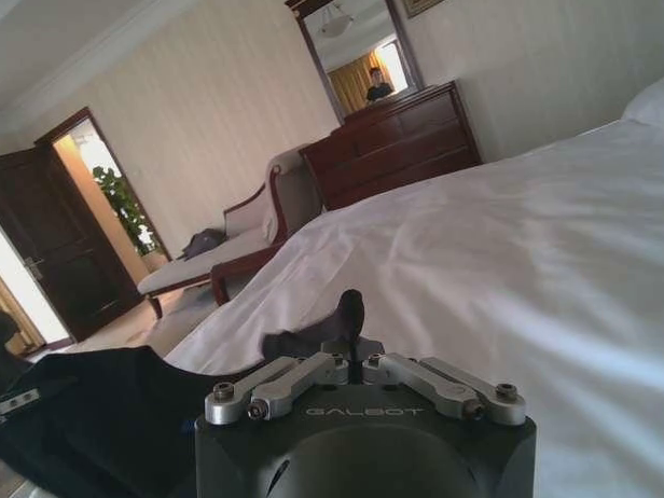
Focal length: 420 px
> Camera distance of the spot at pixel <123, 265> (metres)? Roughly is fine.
4.96 m
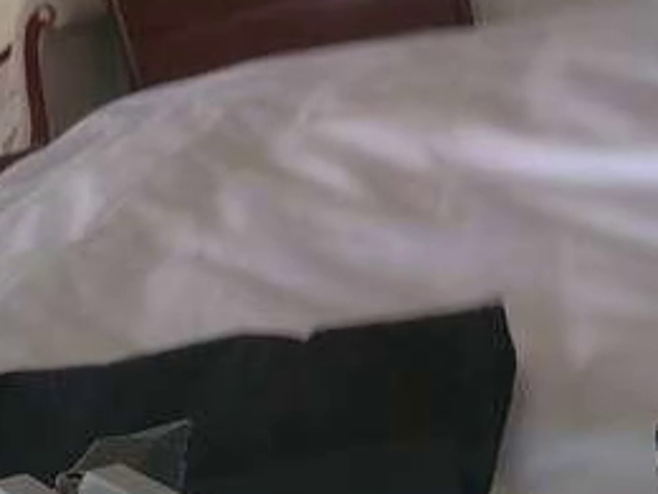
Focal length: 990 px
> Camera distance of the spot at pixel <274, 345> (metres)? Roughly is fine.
0.44 m
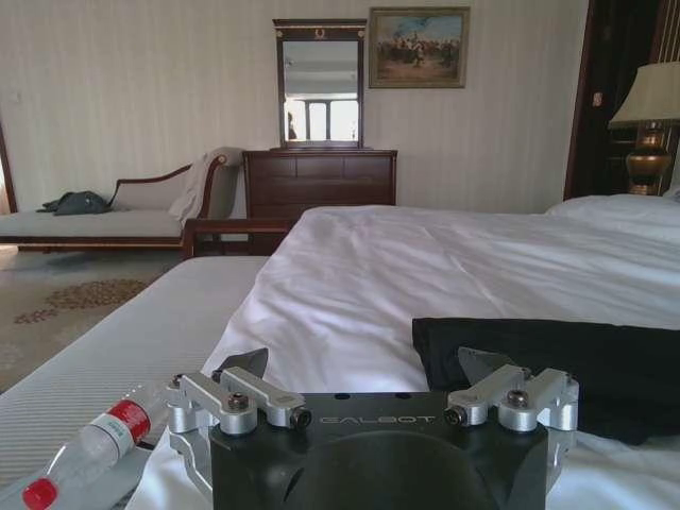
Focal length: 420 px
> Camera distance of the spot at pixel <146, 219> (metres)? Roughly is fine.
3.05 m
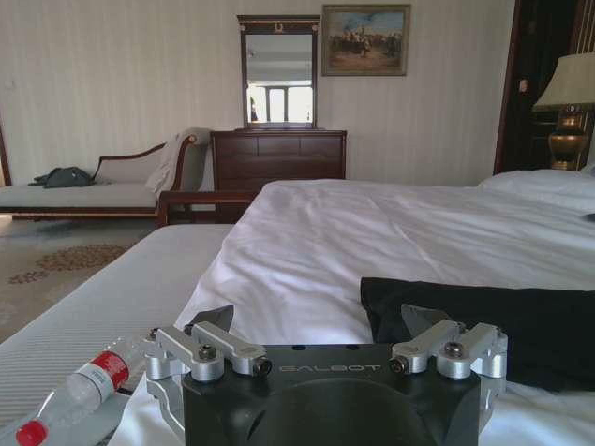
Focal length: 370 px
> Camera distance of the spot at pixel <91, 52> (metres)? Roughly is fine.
3.43 m
